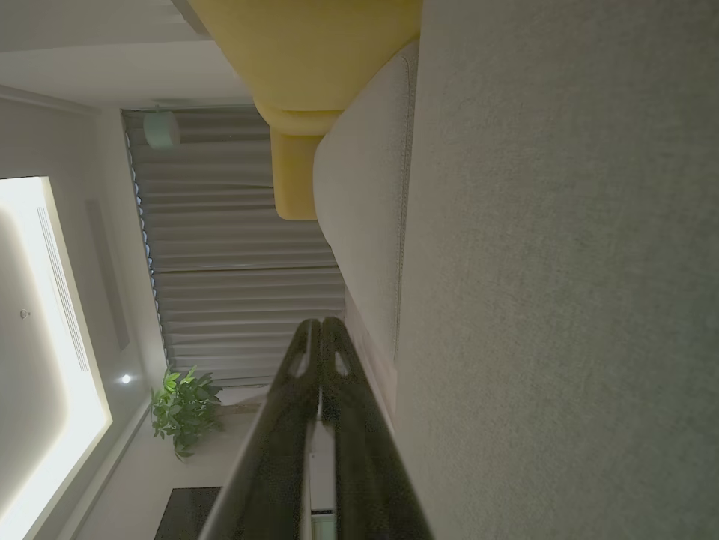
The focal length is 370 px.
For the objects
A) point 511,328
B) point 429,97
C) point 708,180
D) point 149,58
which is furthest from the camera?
point 149,58

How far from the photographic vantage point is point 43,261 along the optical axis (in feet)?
7.975

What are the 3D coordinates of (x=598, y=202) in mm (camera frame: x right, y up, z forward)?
(91, 26, 153)

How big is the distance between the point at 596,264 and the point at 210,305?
413.8cm

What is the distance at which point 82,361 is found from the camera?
8.938ft

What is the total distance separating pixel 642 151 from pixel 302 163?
9.073 feet

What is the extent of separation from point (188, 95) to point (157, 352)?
2660mm

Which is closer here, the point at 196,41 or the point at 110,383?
the point at 196,41

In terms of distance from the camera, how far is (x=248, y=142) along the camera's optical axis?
11.578ft

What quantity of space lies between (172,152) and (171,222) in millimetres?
674

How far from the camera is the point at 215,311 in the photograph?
3.915 meters

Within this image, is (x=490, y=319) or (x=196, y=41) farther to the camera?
(x=196, y=41)

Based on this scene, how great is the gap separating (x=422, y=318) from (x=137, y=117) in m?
3.949

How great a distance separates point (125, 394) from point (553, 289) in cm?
427.5

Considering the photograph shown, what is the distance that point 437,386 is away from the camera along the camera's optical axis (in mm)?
299

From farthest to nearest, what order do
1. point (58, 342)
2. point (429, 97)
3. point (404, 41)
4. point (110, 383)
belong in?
point (110, 383) → point (58, 342) → point (404, 41) → point (429, 97)

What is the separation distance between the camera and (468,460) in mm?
248

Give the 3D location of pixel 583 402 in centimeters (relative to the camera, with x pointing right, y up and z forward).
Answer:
(9.3, -5.5, 15.8)

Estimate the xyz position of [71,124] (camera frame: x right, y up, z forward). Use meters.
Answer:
(-2.461, 1.257, 2.952)

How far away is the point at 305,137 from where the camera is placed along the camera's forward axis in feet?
8.830

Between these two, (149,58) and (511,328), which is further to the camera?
(149,58)

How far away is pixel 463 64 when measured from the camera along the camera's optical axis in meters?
0.266

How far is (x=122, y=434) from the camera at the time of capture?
3209 millimetres
